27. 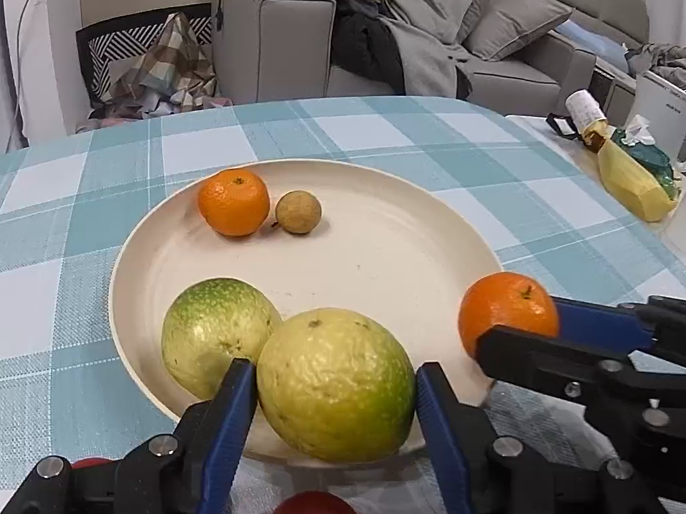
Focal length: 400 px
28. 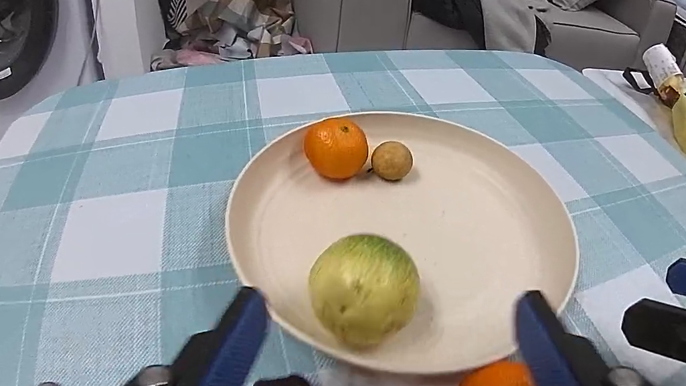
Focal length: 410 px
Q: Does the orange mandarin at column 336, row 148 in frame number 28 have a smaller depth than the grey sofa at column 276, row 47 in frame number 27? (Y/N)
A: Y
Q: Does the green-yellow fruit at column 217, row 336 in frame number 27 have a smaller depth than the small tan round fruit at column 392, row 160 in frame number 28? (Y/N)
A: Y
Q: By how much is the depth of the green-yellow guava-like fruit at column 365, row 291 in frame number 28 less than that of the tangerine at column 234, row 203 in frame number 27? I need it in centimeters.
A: 5.7
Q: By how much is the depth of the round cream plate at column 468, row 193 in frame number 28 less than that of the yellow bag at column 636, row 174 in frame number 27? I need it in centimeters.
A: 20.2
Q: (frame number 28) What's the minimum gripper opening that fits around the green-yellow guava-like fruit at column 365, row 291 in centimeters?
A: 4.6
